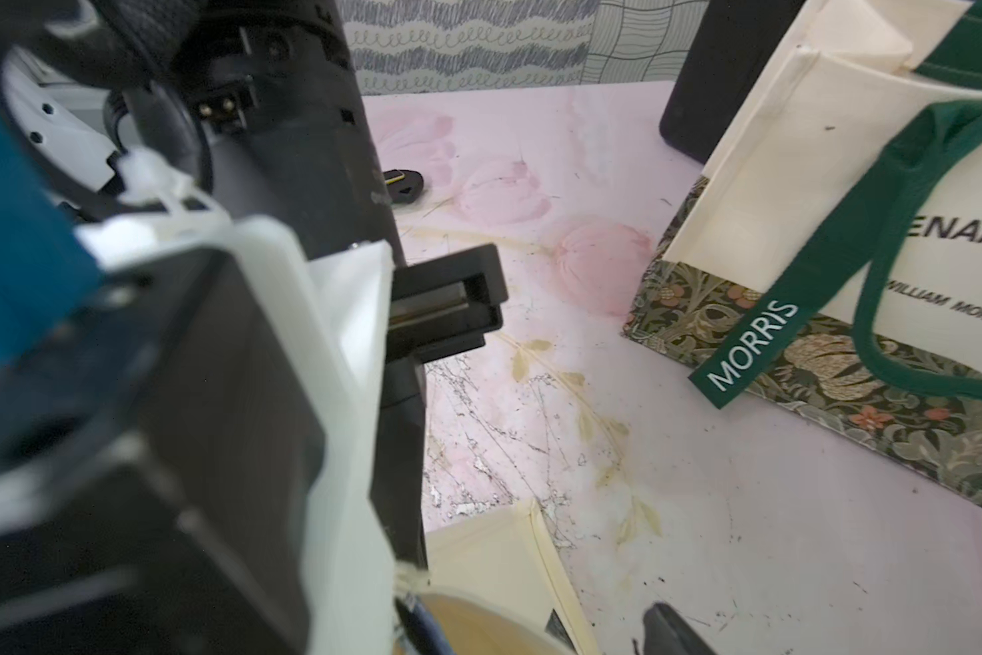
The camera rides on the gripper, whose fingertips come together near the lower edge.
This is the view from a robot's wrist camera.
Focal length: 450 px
- Given the gripper's current pointing direction, how far ahead of the fingertips is the green-handled bag at (845, 193)?
(a) 0.22 m
(b) 0.16 m
- a
- Operator question: how far should I jog the arm left/right and up/down to center on the green-handled bag at (845, 193)?
(a) right 0.22 m, up 0.06 m
(b) left 0.22 m, down 0.06 m
(c) right 0.22 m, down 0.06 m
(d) left 0.22 m, up 0.06 m
- a
